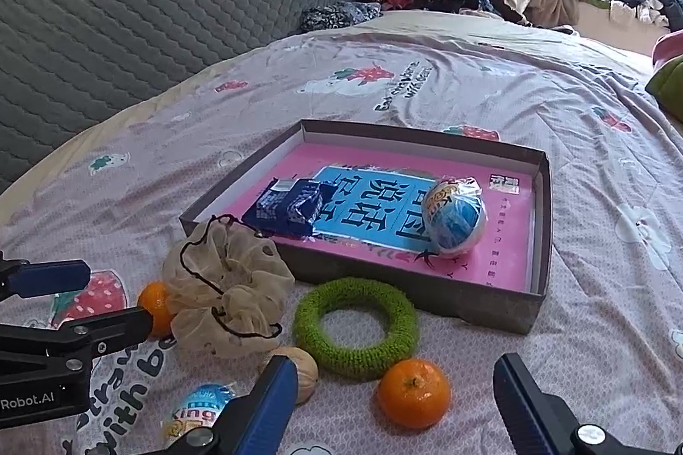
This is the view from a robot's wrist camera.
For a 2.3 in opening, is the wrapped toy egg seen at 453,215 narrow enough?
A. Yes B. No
A.
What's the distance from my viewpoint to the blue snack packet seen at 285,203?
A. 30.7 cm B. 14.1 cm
A.
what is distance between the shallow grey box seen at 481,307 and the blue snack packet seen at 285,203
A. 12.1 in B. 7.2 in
B.
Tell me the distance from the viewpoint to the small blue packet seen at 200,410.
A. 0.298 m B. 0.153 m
B.
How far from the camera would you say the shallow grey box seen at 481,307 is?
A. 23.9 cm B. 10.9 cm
A.
